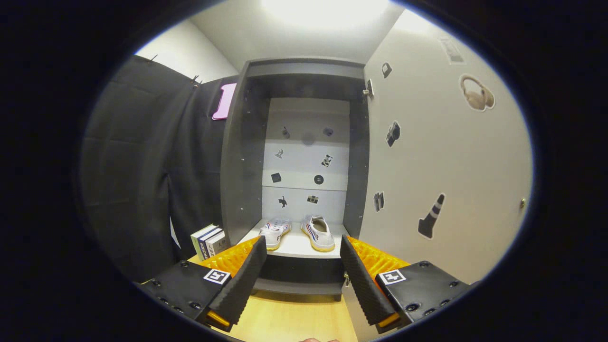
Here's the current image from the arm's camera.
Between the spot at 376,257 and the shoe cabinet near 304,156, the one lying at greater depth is the shoe cabinet near 304,156.
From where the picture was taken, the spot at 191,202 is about 75.9 centimeters away.
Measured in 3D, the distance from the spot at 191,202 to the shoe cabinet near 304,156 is 77.1 centimeters.
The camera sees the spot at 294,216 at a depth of 63.8 centimeters.
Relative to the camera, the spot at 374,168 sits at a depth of 35.6 centimeters.
